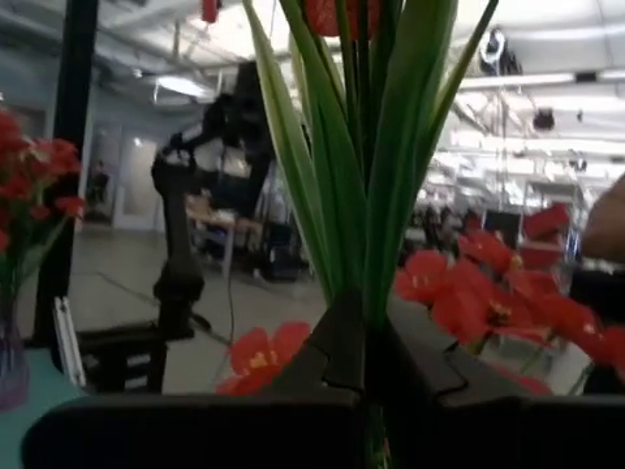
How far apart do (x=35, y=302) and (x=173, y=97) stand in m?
5.191

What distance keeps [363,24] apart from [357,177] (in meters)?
0.036

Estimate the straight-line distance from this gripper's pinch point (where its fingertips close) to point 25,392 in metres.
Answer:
0.670

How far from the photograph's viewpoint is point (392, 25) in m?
0.100

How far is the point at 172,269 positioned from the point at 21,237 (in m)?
0.367

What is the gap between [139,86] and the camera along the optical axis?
5.358 meters

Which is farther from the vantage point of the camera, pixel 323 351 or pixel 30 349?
pixel 30 349

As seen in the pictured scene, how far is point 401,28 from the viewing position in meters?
0.097

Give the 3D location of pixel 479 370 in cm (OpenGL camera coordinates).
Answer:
(2.6, -2.1, -6.4)

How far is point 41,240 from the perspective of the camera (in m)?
0.574

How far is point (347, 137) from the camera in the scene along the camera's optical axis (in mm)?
103

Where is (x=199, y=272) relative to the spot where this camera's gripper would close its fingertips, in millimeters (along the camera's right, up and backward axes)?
(-257, -63, -811)

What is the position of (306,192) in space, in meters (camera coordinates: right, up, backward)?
(-0.001, 0.011, -0.112)

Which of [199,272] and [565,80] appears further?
[565,80]

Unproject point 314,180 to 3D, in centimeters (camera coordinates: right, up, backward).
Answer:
(0.1, 1.4, -11.0)

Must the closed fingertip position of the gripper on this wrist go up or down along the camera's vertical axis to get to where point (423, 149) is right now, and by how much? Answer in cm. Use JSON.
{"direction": "up", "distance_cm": 4.0}

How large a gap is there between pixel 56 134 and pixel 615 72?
11.955 feet

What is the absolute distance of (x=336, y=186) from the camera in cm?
10.5

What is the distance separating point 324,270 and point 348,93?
0.044 metres

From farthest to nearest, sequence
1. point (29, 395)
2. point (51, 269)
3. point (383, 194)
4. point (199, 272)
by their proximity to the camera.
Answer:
1. point (199, 272)
2. point (51, 269)
3. point (29, 395)
4. point (383, 194)

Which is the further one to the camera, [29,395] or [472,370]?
[29,395]

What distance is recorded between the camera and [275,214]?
18.374ft

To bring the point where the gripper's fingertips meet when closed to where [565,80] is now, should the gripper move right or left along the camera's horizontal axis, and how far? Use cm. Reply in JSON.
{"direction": "right", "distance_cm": 195.7}

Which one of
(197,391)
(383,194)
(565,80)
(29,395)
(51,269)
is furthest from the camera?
(565,80)

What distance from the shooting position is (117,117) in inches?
211.22

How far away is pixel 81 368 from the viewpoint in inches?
27.08
